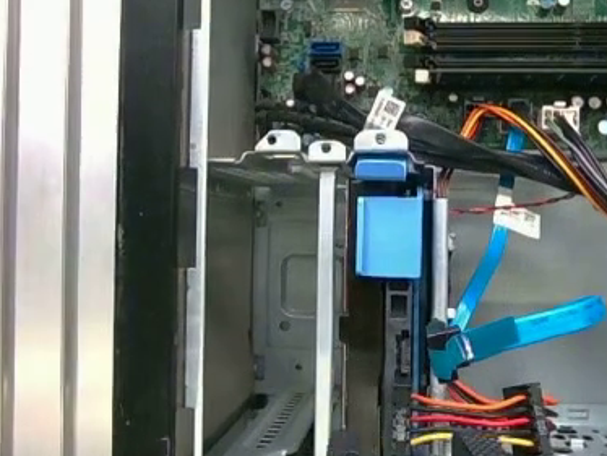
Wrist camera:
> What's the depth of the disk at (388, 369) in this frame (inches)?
8.4in.
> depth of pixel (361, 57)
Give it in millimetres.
349mm.
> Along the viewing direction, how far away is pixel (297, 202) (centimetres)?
37.1cm.
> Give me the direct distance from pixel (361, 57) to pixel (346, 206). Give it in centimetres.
15.7cm.
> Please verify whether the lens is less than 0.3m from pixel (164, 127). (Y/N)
Y.
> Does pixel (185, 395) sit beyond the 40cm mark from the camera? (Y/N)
N.
